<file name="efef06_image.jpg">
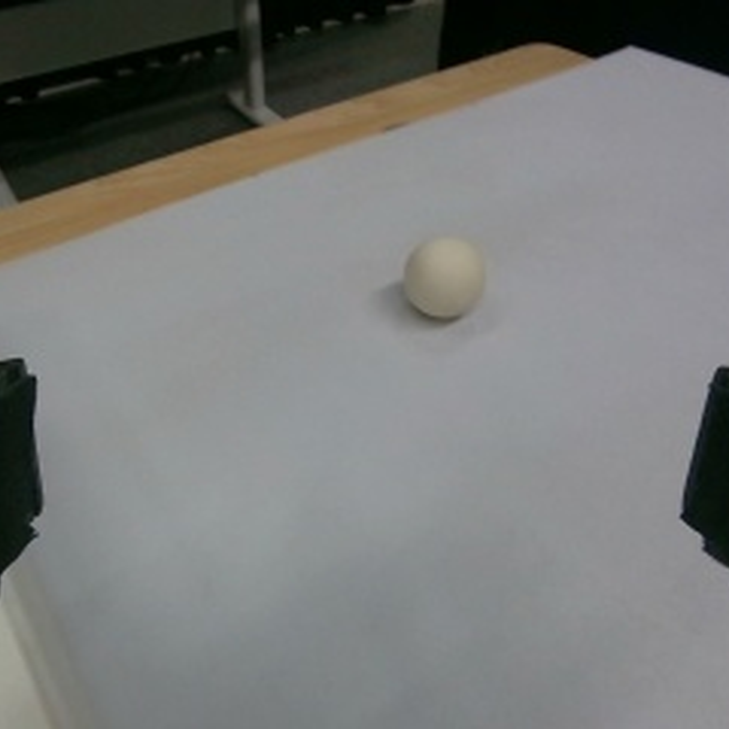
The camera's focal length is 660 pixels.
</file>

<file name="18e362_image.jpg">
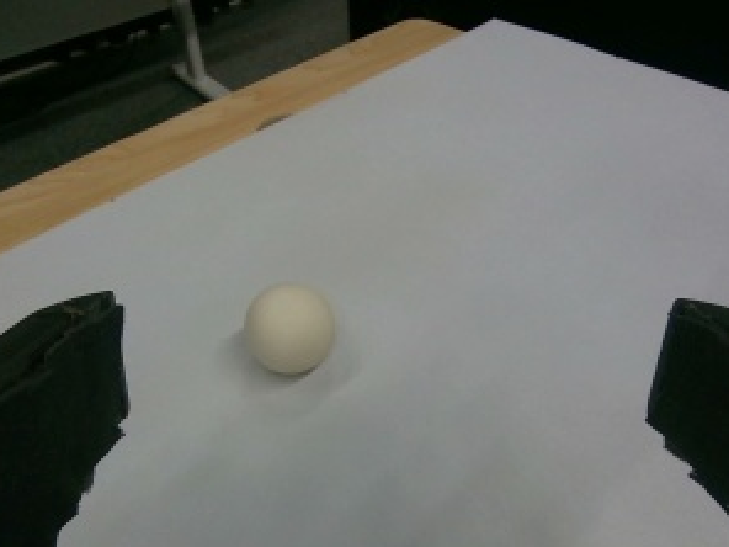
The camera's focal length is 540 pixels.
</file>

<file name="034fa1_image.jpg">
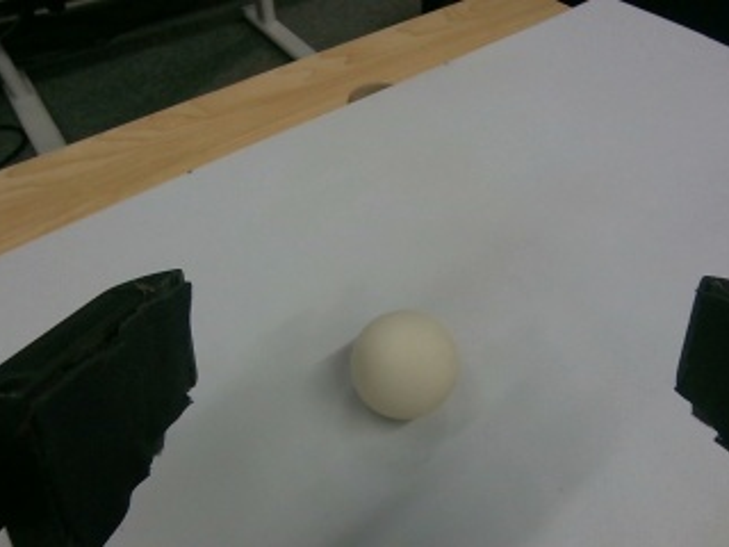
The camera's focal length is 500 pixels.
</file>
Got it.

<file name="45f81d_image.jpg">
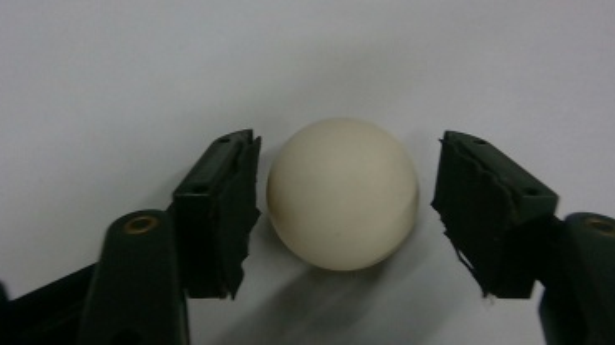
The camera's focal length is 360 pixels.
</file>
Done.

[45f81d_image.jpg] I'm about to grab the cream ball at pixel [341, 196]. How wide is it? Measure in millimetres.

33 millimetres

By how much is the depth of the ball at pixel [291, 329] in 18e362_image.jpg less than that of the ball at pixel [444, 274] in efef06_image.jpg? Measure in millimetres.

89 millimetres

